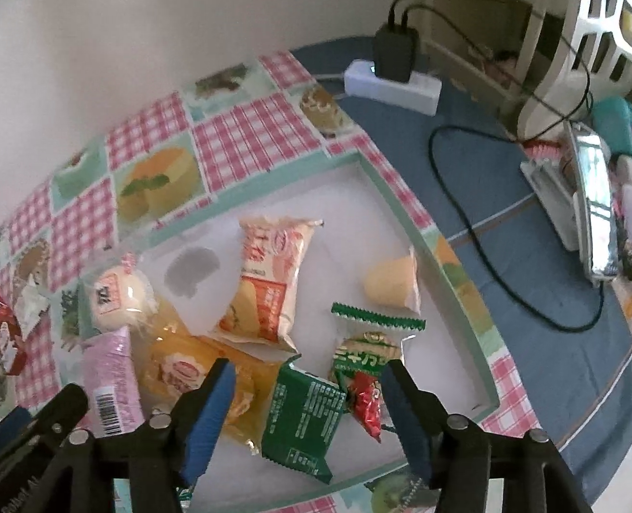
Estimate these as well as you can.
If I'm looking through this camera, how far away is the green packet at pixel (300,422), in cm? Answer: about 15.0 cm
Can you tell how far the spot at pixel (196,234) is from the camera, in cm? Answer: about 25.0 cm
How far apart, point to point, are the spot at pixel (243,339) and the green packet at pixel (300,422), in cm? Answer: about 7.1 cm
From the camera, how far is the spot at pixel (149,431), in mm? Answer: about 61 mm
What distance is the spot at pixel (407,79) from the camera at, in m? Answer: about 0.282 m
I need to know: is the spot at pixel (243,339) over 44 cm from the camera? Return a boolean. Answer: false
